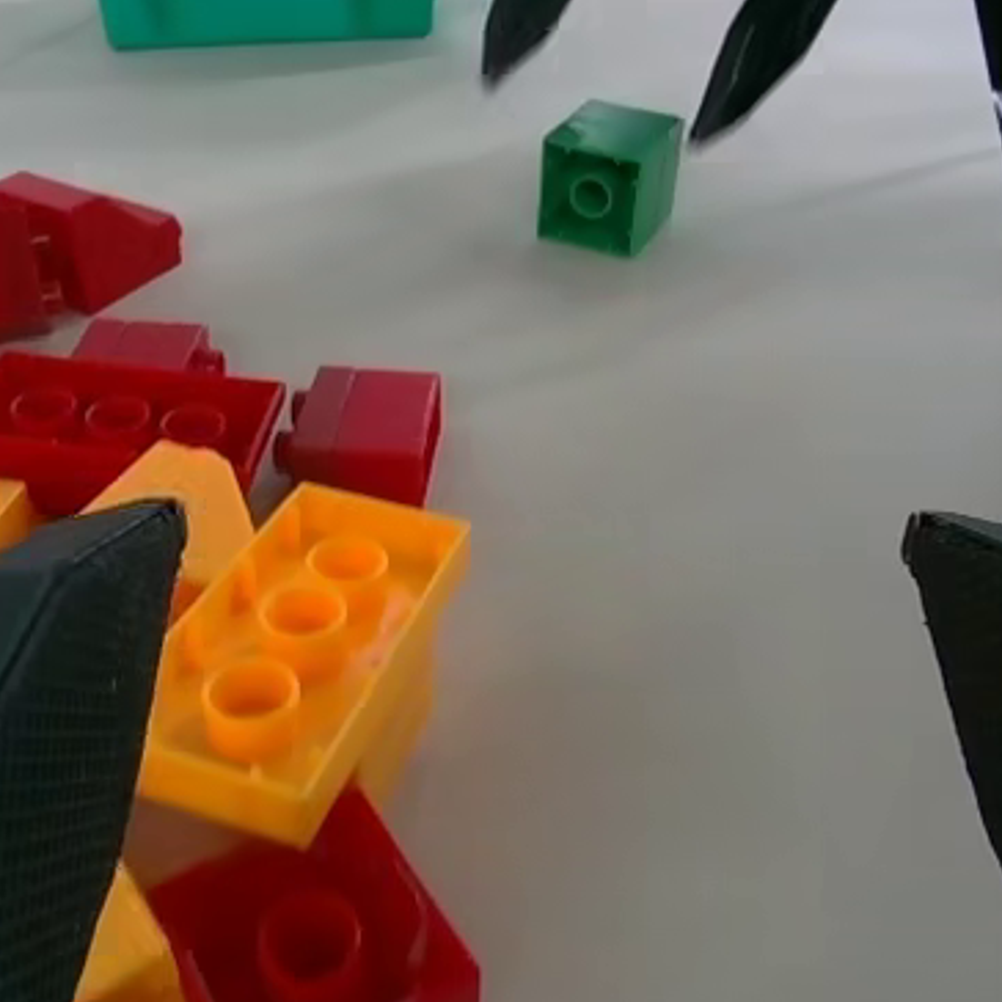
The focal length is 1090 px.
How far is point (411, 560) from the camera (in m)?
0.171
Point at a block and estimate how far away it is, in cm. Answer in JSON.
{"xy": [612, 174], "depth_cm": 29.8}
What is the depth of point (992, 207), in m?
0.347
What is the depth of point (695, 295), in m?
0.299
